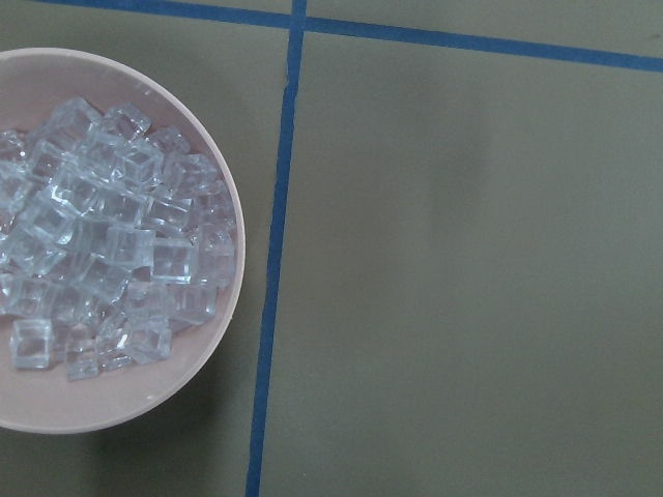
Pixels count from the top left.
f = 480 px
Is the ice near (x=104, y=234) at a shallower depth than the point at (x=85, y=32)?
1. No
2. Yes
2
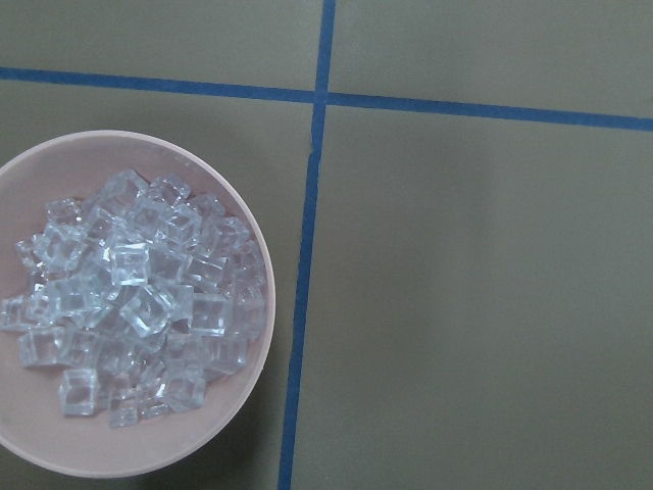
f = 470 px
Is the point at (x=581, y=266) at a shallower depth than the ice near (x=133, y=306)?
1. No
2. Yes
1
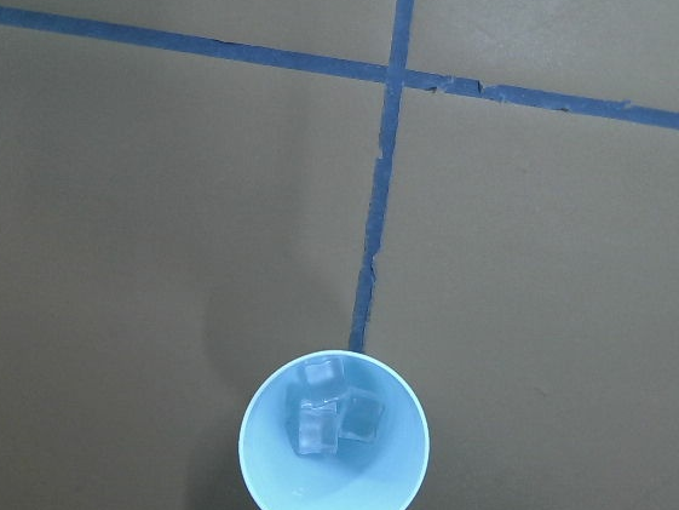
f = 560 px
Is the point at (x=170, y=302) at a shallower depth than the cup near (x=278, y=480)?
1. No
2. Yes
1
